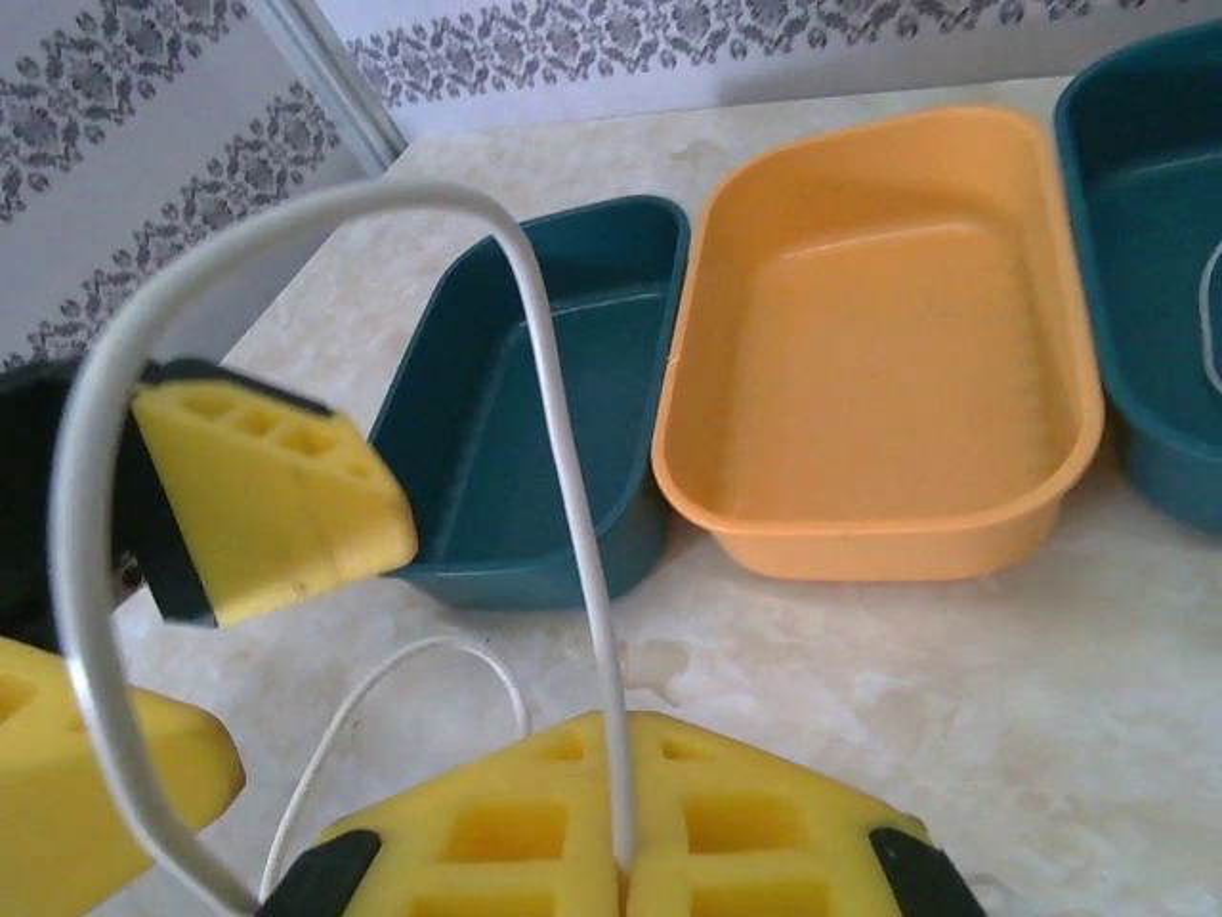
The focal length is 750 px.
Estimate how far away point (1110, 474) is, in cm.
30.1
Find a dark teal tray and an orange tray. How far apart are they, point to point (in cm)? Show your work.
Dark teal tray: pixel (1138, 119), depth ≈ 36.1 cm
Orange tray: pixel (881, 411), depth ≈ 35.7 cm
Difference in the image plane ≈ 19.1 cm
Depth difference = 36.1 - 35.7 = 0.4 cm
Distance = √(difference in the image plane² + depth difference²) = √(19.1² + 0.4²) = 19.1 cm
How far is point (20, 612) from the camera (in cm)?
15.0
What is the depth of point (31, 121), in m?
0.570
